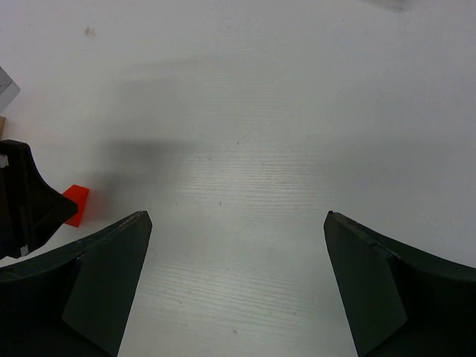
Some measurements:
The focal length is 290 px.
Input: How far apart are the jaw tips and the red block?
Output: It measures 0.282 meters.
